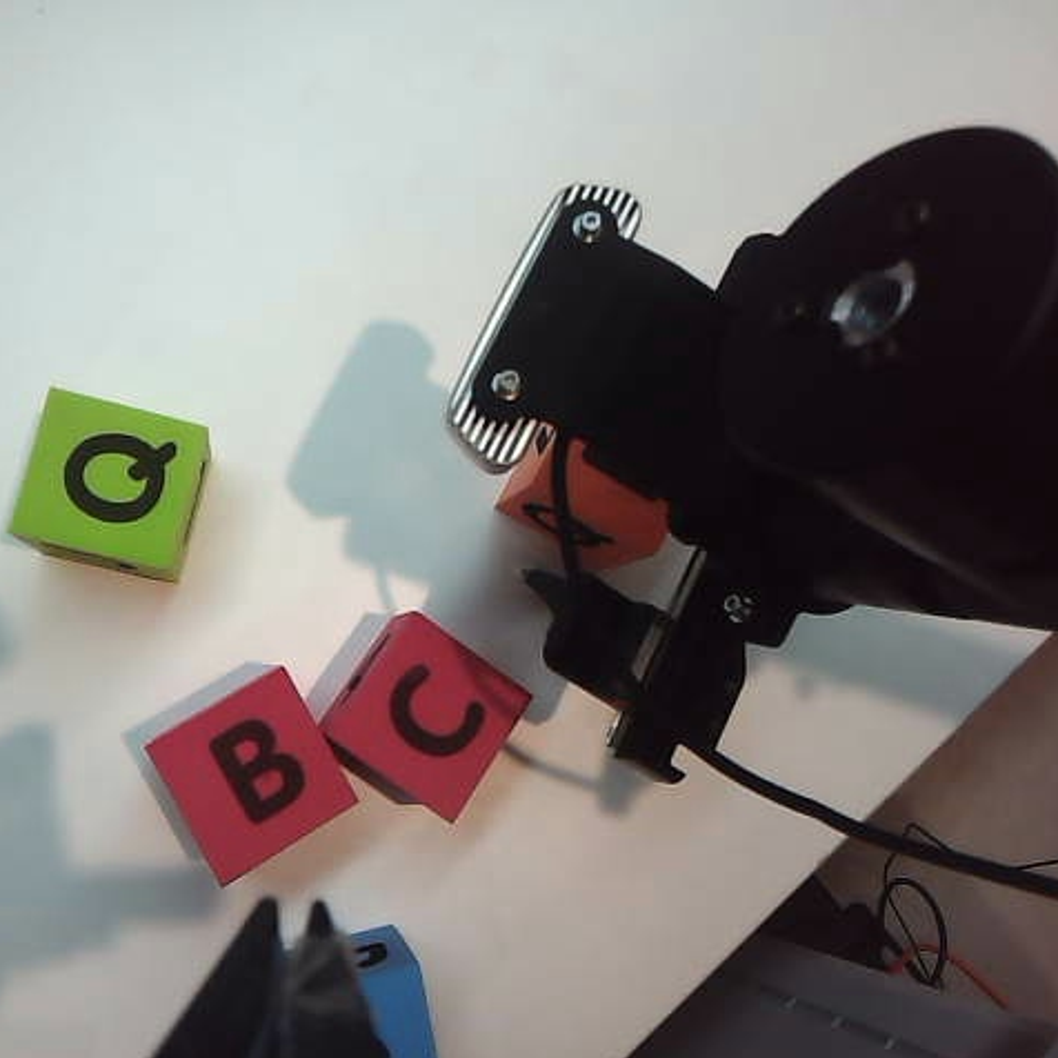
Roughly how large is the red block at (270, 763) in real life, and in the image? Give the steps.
Actual size: about 4.9 cm
Edges: (185, 814), (321, 734)
Size in the image = sqrt((321 - 185)^2 + (814 - 734)^2) = 158 px
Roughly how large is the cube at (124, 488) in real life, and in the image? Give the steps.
Actual size: about 5.4 cm
Edges: (28, 464), (196, 506)
Size in the image = sqrt((196 - 28)^2 + (506 - 464)^2) = 173 px
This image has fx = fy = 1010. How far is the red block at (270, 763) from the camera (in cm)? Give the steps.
Depth = focal length * actual size / size in the image = 1010 * 4.9 / 158 = 31.3 cm
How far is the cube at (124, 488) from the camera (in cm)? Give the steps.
Depth = focal length * actual size / size in the image = 1010 * 5.4 / 173 = 31.5 cm
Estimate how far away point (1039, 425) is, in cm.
14.0
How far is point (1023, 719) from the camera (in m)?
1.19
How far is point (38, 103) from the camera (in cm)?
39.0
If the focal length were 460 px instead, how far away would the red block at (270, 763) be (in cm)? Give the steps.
Depth = focal length * actual size / size in the image = 460 * 4.9 / 158 = 14.3 cm
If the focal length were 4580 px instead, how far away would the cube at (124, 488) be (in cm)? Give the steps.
Depth = focal length * actual size / size in the image = 4580 * 5.4 / 173 = 143.0 cm
